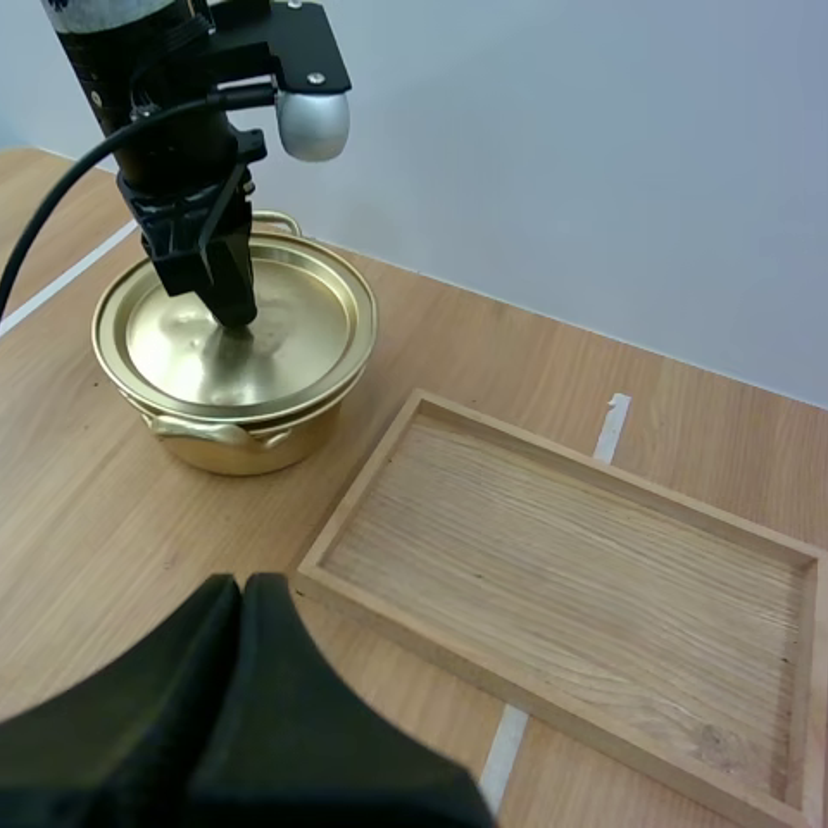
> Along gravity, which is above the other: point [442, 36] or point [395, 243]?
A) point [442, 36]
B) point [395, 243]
A
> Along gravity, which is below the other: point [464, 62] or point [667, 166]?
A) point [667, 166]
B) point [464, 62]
A
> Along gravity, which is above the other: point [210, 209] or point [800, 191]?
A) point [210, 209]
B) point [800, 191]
A
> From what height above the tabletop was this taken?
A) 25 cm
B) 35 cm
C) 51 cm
B
